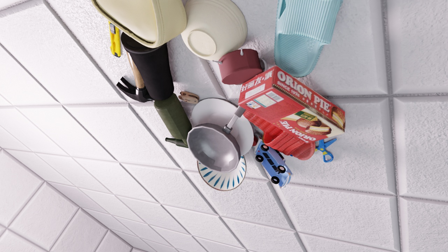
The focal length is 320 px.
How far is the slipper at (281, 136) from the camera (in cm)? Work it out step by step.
Edge pixels: (243, 115), (315, 149)
Real size across the view ≈ 21.2 cm
Size in the image = √((315 − 243)² + (149 − 115)²) = 80 px
Depth = focal length × real size / size in the image = 320 × 21.2 / 80 = 84.8 cm
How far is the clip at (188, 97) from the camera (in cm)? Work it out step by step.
Edge pixels: (178, 95), (198, 102)
Real size across the view ≈ 6.1 cm
Size in the image = √((198 − 178)² + (102 − 95)²) = 21 px
Depth = focal length × real size / size in the image = 320 × 6.1 / 21 = 93.0 cm
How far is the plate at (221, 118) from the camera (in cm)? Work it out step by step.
Edge pixels: (193, 108), (253, 143)
Real size across the view ≈ 20.8 cm
Size in the image = √((253 − 193)² + (143 − 108)²) = 69 px
Depth = focal length × real size / size in the image = 320 × 20.8 / 69 = 96.5 cm
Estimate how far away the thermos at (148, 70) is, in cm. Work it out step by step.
Edge pixels: (123, 32), (160, 100)
Real size across the view ≈ 19.6 cm
Size in the image = √((160 − 123)² + (100 − 32)²) = 77 px
Depth = focal length × real size / size in the image = 320 × 19.6 / 77 = 81.5 cm
